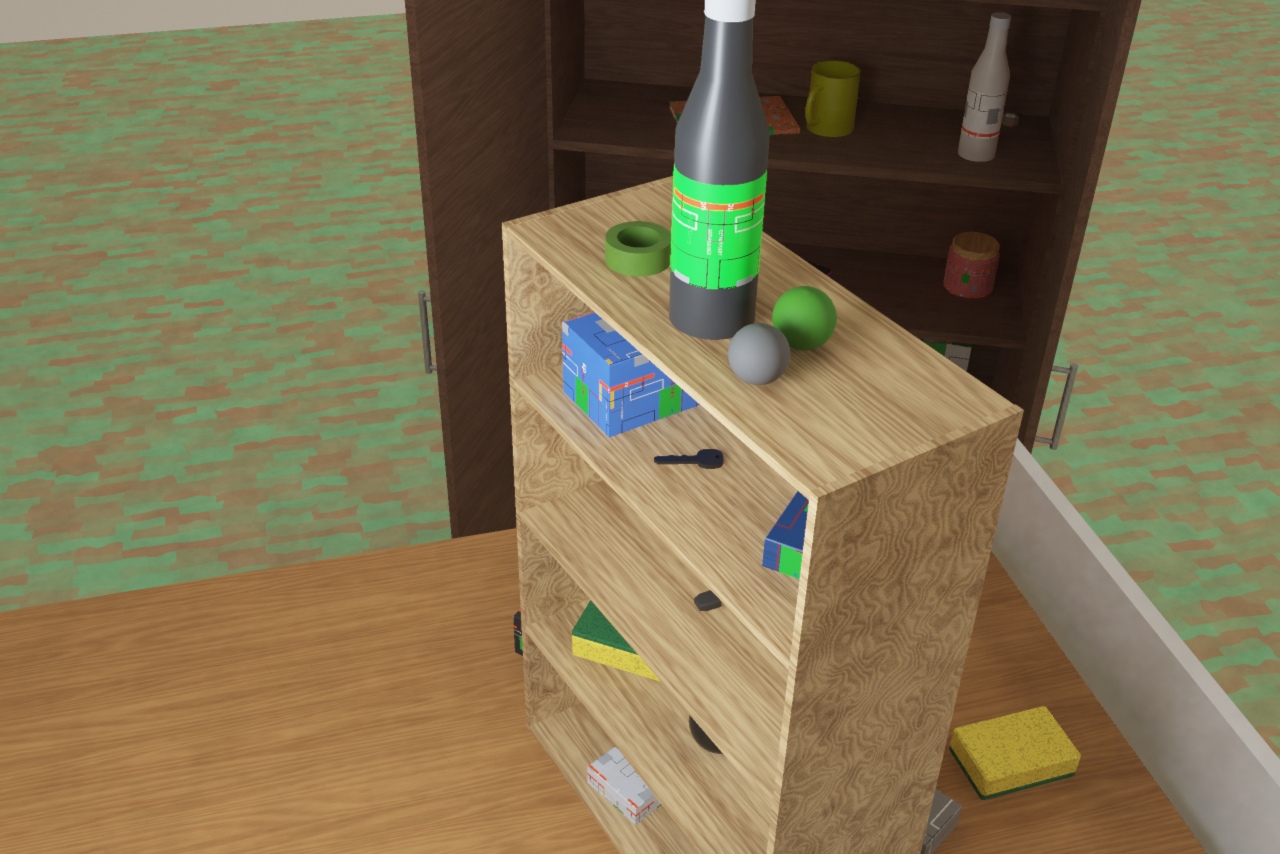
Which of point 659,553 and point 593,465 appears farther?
point 659,553

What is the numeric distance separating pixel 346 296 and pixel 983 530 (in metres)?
2.854

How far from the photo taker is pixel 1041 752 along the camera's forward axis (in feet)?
4.364

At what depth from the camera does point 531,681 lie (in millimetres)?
1340

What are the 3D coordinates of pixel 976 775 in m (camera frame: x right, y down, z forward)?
(0.331, 0.343, 1.321)

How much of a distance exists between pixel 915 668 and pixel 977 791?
440 millimetres

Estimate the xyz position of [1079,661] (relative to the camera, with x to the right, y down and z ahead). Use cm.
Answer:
(49.9, 26.6, 152.6)

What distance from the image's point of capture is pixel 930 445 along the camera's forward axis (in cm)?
82.0

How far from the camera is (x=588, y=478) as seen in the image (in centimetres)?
123.2

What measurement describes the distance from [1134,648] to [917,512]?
688 millimetres

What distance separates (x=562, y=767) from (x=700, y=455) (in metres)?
0.453

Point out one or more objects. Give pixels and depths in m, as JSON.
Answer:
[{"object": "sponge", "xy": [1014, 752], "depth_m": 1.329}, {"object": "ball", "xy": [805, 317], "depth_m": 0.874}]

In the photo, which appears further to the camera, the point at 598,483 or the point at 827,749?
the point at 598,483

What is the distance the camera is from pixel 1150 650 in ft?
4.544

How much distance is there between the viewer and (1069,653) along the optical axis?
154.5 cm

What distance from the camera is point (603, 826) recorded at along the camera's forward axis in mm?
1280

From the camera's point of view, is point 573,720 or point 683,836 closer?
point 683,836

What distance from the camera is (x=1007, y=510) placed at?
164.1 centimetres
